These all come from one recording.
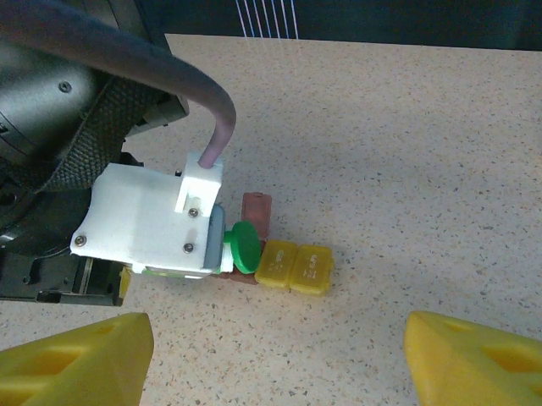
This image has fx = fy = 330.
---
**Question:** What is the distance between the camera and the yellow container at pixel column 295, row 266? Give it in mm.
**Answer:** 269 millimetres

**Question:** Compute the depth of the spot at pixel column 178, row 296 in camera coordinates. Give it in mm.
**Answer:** 305 millimetres

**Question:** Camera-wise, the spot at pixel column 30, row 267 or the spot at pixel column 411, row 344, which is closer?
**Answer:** the spot at pixel column 411, row 344

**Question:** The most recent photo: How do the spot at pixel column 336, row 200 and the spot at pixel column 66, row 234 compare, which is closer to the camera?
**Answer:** the spot at pixel column 66, row 234

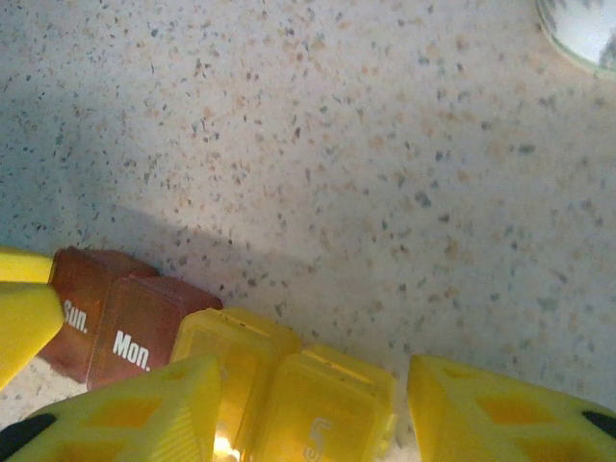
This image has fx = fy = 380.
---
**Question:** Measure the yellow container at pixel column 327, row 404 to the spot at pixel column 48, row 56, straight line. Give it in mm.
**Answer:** 189 millimetres

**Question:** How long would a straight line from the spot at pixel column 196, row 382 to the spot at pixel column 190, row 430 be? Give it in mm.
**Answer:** 9 millimetres

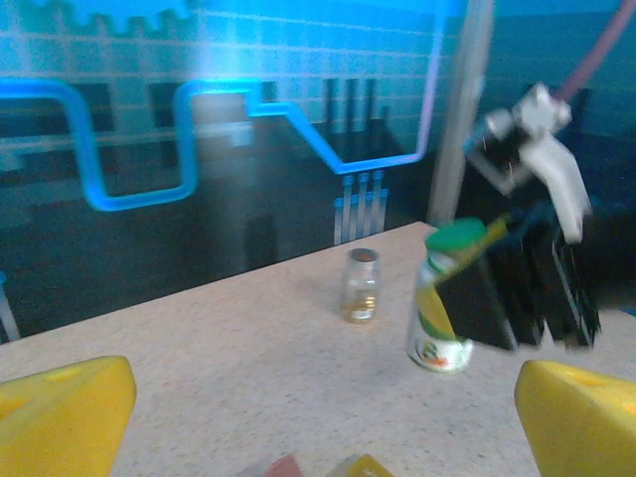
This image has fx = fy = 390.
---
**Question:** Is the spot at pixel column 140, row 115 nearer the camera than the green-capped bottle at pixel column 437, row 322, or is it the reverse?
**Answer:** the green-capped bottle at pixel column 437, row 322

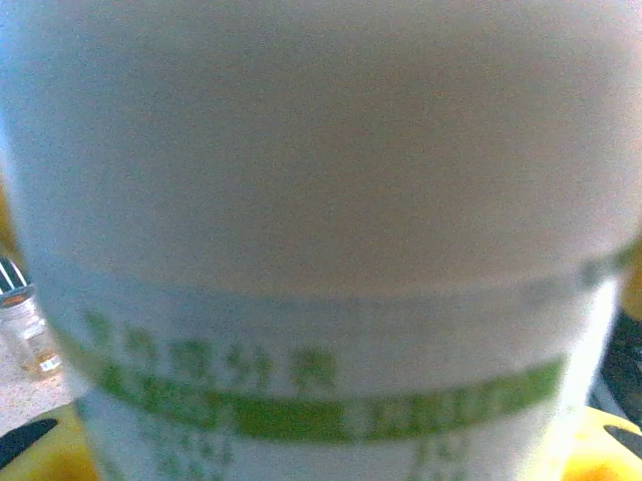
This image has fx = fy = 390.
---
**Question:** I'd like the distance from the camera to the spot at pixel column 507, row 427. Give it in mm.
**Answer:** 62 millimetres

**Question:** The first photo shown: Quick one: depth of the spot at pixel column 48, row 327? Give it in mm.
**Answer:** 315 millimetres

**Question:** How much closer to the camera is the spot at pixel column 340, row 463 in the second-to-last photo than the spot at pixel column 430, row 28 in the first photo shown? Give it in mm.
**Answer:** 105 millimetres

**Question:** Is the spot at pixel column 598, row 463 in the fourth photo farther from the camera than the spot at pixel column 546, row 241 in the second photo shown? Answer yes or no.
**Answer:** no

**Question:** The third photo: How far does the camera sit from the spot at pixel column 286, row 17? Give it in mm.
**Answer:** 524 millimetres

